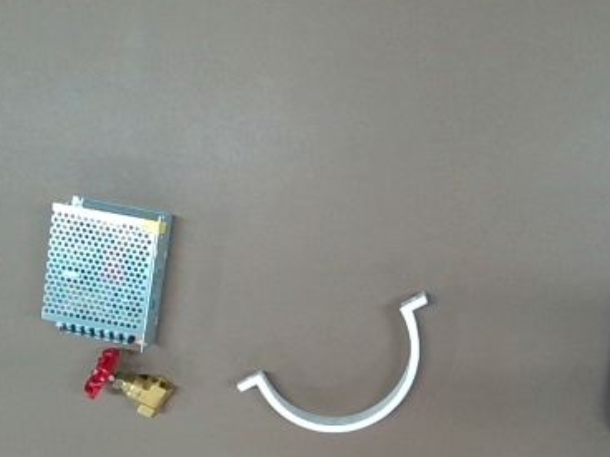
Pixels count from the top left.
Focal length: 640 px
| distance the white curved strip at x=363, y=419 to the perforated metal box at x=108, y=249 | 28.4 cm. |
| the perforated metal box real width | 10.8 cm. |
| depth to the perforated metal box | 58.3 cm. |
